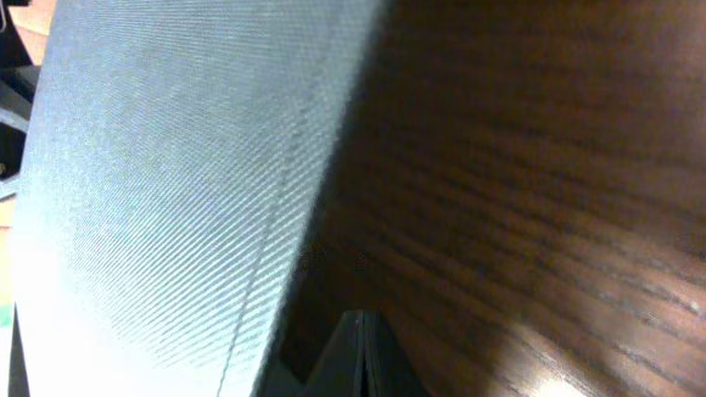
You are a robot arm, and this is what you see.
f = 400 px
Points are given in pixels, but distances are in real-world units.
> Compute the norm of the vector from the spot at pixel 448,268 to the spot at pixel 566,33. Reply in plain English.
I'd say 6.6 cm.
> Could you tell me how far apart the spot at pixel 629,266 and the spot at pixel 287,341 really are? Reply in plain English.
Around 12.7 cm.
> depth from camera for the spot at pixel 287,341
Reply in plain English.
I'd say 16.4 cm.
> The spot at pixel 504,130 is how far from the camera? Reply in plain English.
10.0 cm, roughly.
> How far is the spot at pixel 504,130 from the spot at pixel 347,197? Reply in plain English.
approx 6.0 cm
